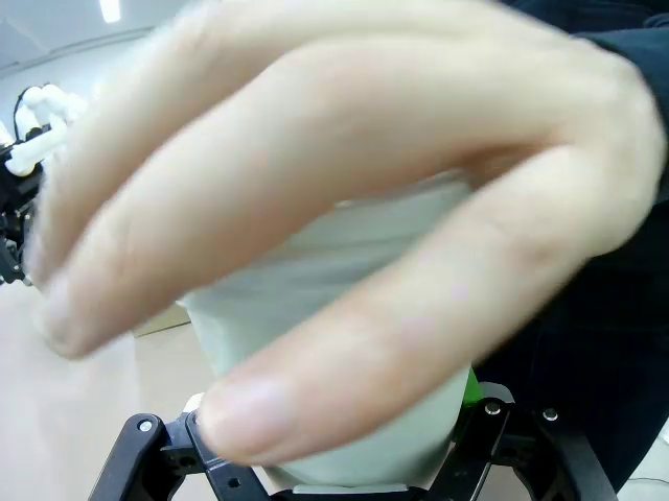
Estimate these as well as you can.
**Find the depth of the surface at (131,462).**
0.075 m.

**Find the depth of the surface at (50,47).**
3.549 m.

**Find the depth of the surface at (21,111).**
1.336 m.

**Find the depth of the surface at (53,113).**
1.558 m.

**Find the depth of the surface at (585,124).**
0.053 m.

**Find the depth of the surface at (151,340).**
0.414 m.

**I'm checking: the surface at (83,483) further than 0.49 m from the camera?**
no

